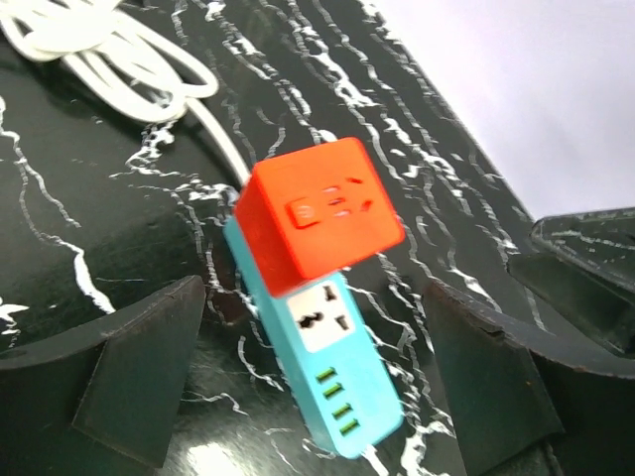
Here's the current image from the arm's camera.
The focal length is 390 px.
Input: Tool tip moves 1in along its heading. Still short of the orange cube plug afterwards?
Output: Yes.
